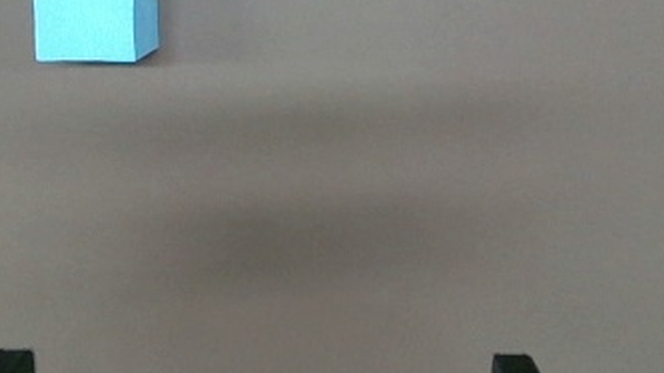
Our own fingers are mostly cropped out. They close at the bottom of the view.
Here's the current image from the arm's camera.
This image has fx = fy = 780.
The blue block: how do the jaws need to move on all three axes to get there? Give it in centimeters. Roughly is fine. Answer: left 12 centimeters, up 8 centimeters, forward 28 centimeters
